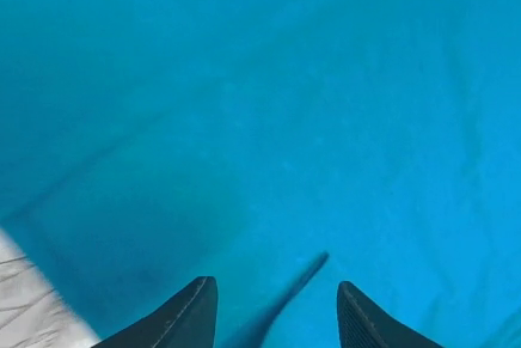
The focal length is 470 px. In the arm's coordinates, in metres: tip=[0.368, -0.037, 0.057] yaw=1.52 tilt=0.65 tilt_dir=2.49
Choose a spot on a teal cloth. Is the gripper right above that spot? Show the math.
Teal cloth: pixel (436, 114)
Going straight down, the gripper lands at: (230, 242)
Gap right in the image: about 0.094 m
Gap up in the image: about 0.047 m
Image right, in the arm's axes = (cos(yaw), sin(yaw)) = (cos(1.52), sin(1.52)) = (0.051, 0.999)
Image up, in the arm's axes = (-sin(yaw), cos(yaw)) = (-0.999, 0.051)
Move = gap right * image right + gap up * image up = 0.094 * (0.051, 0.999) + 0.047 * (-0.999, 0.051) = (-0.042, 0.096) m
Target = tip + move = (0.368, -0.037) + (-0.042, 0.096) = (0.326, 0.059) m
Distance to move = sqrt((-0.042)^2 + 0.096^2) = 0.105 m
Lined up (within 0.02 m)? 0.105 >= 0.02, so no
